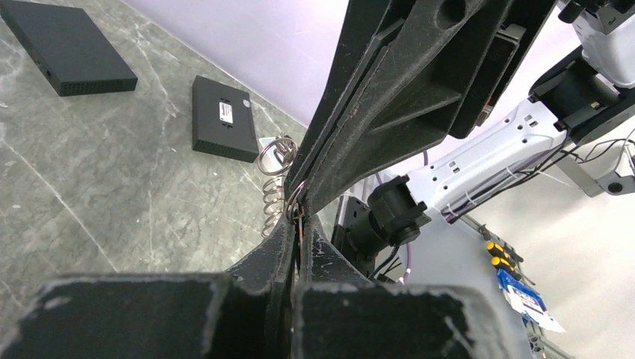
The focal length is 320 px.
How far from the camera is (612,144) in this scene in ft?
2.209

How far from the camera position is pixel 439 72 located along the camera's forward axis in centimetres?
13.1

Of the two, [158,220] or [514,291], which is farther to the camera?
[514,291]

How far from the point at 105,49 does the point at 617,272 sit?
1.385m

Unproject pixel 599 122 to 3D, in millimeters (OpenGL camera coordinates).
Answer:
(323, 68, -365)

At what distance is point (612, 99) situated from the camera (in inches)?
14.15

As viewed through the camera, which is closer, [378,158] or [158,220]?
[378,158]

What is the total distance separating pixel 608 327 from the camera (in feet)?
3.546

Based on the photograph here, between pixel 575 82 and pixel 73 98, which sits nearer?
pixel 575 82

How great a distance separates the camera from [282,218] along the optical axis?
128 mm

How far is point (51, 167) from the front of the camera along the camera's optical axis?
357mm

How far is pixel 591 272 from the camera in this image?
3.187ft

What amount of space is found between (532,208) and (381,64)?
3.231ft

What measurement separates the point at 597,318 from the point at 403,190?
1112 millimetres

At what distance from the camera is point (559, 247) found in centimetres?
94.3

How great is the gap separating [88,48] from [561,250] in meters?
1.227

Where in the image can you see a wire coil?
[274,161]

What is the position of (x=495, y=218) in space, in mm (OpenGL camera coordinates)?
(517, -108, -930)
